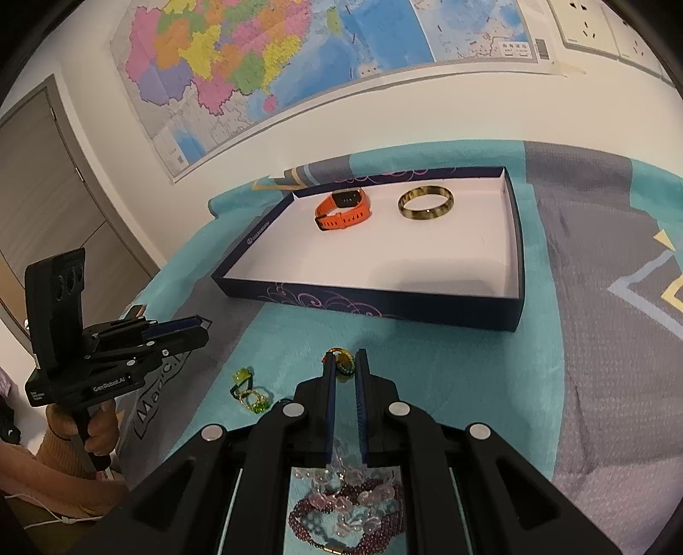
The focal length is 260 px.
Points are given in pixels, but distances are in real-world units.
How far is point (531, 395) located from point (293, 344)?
0.17 m

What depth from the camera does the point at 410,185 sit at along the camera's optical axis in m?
0.28

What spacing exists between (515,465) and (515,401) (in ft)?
0.27

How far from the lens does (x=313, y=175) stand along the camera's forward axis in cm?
41.0

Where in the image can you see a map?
(298,56)

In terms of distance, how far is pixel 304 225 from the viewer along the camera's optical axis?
1.101 feet

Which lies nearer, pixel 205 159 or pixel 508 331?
pixel 508 331

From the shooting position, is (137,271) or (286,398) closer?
(286,398)

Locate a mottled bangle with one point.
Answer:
(425,204)

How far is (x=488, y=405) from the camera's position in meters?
0.12

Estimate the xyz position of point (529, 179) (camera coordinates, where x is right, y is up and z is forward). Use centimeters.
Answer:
(23.7, 14.7, 24.7)

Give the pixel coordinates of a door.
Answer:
(38, 192)

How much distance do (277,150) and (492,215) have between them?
0.39 meters

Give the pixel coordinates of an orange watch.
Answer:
[343,209]

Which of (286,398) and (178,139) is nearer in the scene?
(286,398)

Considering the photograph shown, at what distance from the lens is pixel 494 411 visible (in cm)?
11.3

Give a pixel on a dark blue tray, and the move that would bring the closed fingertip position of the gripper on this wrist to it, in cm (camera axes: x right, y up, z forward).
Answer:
[384, 305], offset (2.6, 2.9, 4.5)

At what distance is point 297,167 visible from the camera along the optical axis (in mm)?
425

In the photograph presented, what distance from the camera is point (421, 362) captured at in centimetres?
15.2

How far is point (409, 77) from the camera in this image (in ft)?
0.80

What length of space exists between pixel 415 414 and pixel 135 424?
0.969 ft

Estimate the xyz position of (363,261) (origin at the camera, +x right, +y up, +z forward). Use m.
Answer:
(0.018, 0.032, 0.240)
